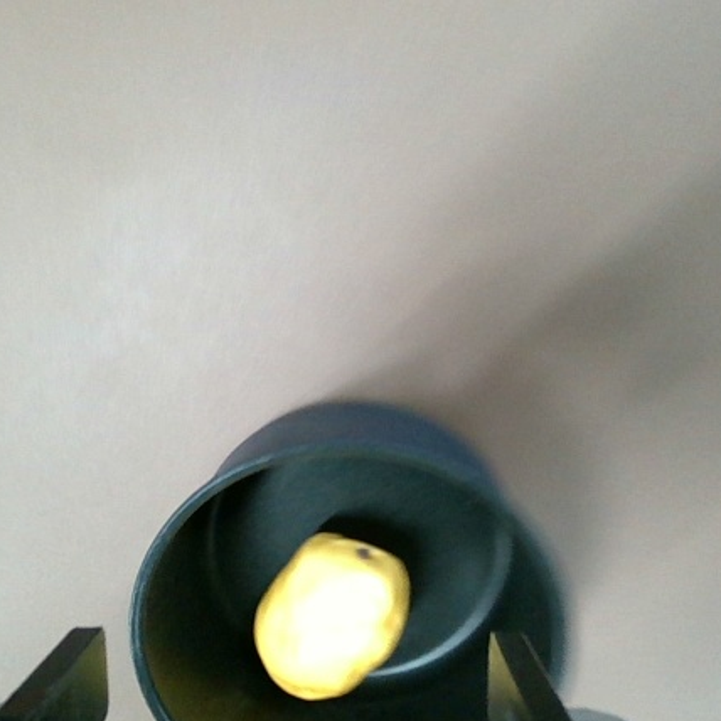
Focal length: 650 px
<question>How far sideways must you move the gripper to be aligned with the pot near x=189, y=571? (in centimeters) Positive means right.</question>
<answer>-6.2</answer>
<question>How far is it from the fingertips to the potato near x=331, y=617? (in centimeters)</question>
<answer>11.4</answer>
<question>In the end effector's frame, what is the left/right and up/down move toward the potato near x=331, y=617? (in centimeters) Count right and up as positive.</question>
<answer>[0.5, -4.1]</answer>
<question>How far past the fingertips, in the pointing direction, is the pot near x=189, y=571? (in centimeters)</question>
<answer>14.1</answer>
